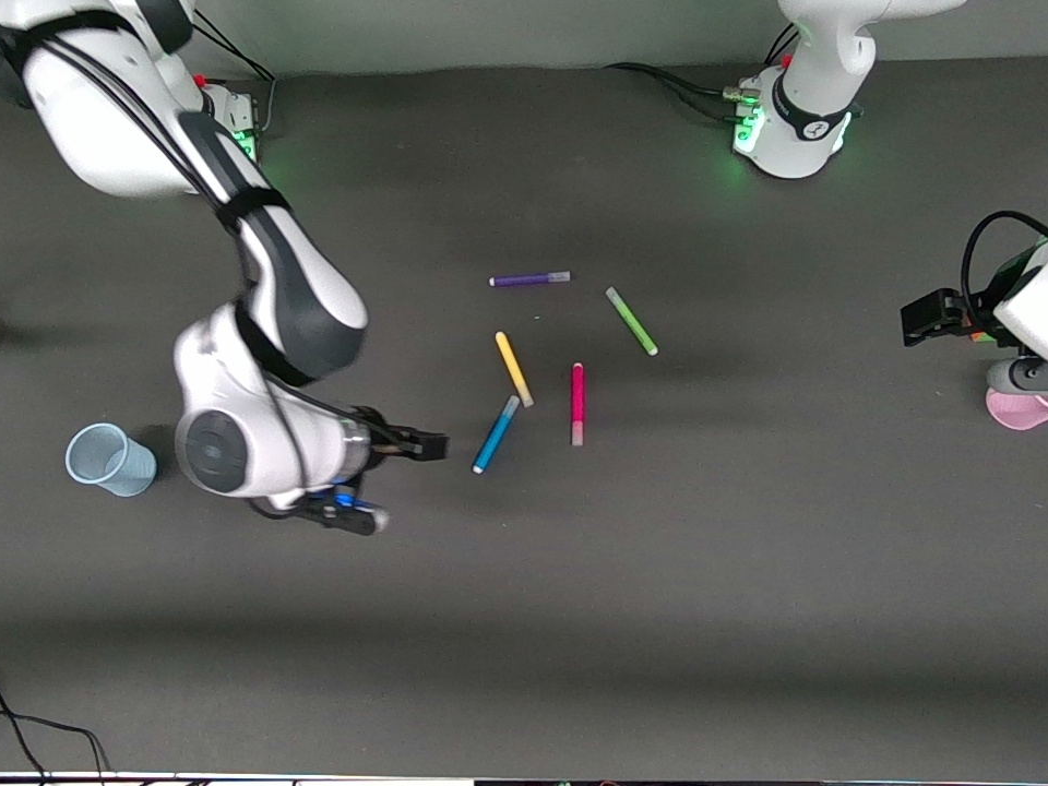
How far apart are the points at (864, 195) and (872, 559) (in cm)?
61.3
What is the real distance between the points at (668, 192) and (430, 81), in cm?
48.9
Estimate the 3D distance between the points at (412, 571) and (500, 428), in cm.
24.8
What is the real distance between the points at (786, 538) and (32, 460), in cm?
114.2
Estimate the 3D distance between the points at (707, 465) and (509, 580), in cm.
34.0
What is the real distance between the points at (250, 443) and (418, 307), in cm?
64.0
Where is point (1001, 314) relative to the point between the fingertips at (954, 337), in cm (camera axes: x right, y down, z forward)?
-8.9, -0.2, -18.4
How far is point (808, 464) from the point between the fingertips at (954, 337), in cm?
38.5
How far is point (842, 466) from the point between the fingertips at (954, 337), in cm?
38.8
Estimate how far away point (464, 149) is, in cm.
126.5
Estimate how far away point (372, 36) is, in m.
1.281
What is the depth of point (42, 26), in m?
0.576
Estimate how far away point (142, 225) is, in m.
1.252
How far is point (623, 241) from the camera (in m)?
1.196
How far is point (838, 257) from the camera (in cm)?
117.0
